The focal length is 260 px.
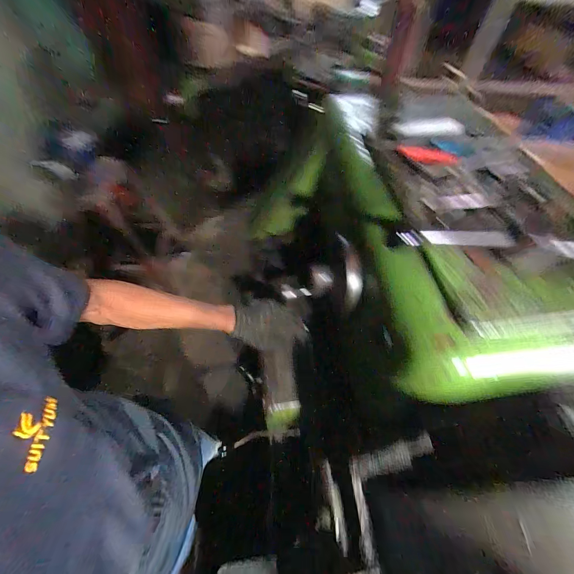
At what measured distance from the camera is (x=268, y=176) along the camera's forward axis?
0.64 m

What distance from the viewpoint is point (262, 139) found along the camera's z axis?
50.4cm

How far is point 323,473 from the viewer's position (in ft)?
1.96

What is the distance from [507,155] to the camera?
0.44 meters

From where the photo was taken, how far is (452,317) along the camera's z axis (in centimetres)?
30.2

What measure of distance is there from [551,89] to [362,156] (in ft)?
3.61

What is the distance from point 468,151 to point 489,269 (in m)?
0.25

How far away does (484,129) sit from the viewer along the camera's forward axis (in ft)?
1.53

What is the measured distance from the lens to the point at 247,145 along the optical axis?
530mm

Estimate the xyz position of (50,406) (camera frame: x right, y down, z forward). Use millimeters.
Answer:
(-195, 98, 215)

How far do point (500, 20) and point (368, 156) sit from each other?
0.65m

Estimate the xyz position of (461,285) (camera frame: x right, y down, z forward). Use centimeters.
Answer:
(19.9, -0.2, 29.7)

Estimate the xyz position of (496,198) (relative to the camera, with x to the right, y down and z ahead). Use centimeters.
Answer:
(31.8, -13.5, 39.5)

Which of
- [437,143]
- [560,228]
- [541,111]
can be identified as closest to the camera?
[560,228]

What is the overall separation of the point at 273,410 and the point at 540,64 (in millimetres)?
1469

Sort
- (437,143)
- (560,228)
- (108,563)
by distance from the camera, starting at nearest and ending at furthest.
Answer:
(108,563) → (560,228) → (437,143)

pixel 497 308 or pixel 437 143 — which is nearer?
pixel 497 308

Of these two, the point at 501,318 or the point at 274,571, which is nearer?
the point at 501,318

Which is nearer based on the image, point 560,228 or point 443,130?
point 560,228

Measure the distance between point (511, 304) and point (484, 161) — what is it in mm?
270

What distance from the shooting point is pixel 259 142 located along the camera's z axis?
0.52 m

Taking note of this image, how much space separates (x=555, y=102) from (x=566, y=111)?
2.65 inches

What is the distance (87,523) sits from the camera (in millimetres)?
263
